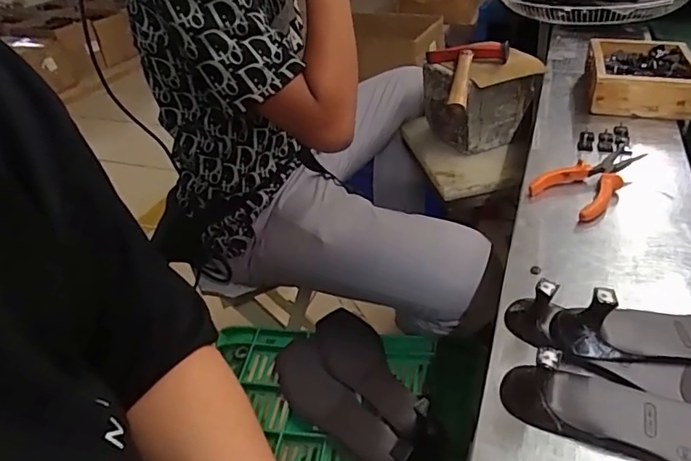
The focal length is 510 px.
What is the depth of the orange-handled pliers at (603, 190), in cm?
62.4
